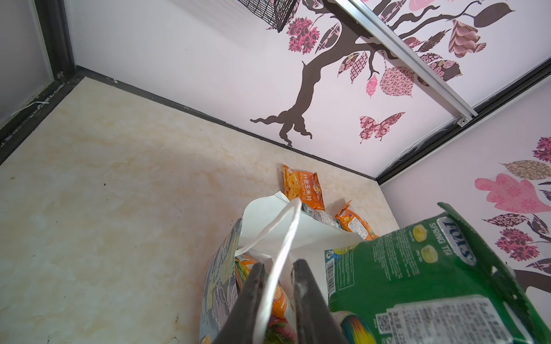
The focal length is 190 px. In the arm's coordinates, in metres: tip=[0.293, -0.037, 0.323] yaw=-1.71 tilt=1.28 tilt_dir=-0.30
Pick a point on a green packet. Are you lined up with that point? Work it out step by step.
Green packet: at (427, 287)
Going straight down, the gripper lands at: (176, 338)
Offset right in the image ≈ 0.125 m
Offset up in the image ≈ 0.008 m
Image right, in the arm's axes = (cos(yaw), sin(yaw)) = (cos(-1.71), sin(-1.71)) = (-0.139, -0.990)
Image up, in the arm's axes = (-sin(yaw), cos(yaw)) = (0.990, -0.139)
Move = offset right * image right + offset up * image up = 0.125 * (-0.139, -0.990) + 0.008 * (0.990, -0.139) = (-0.009, -0.125) m
Target = tip + move = (0.293, -0.037) + (-0.009, -0.125) = (0.284, -0.162) m
Distance to move = sqrt((-0.009)^2 + (-0.125)^2) = 0.125 m
Lined up (within 0.02 m)? 0.125 >= 0.02, so no
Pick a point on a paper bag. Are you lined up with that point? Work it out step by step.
Paper bag: at (318, 237)
Going straight down, the gripper lands at: (176, 338)
Offset right in the image ≈ 0.111 m
Offset up in the image ≈ 0.080 m
Image right, in the arm's axes = (cos(yaw), sin(yaw)) = (cos(-1.71), sin(-1.71)) = (-0.139, -0.990)
Image up, in the arm's axes = (-sin(yaw), cos(yaw)) = (0.990, -0.139)
Move = offset right * image right + offset up * image up = 0.111 * (-0.139, -0.990) + 0.080 * (0.990, -0.139) = (0.064, -0.121) m
Target = tip + move = (0.293, -0.037) + (0.064, -0.121) = (0.357, -0.158) m
Distance to move = sqrt(0.064^2 + (-0.121)^2) = 0.137 m
Lined up (within 0.02 m)? 0.137 >= 0.02, so no
